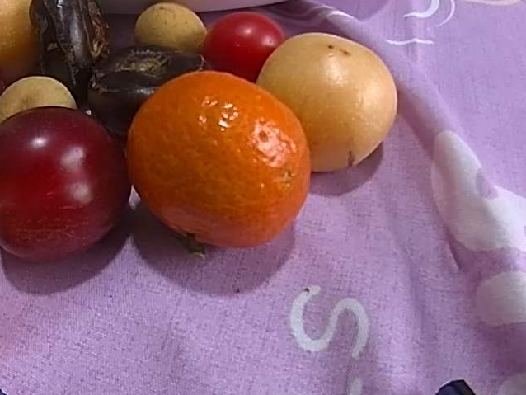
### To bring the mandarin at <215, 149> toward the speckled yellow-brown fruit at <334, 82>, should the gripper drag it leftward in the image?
no

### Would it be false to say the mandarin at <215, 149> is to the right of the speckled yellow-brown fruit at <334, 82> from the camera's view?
yes

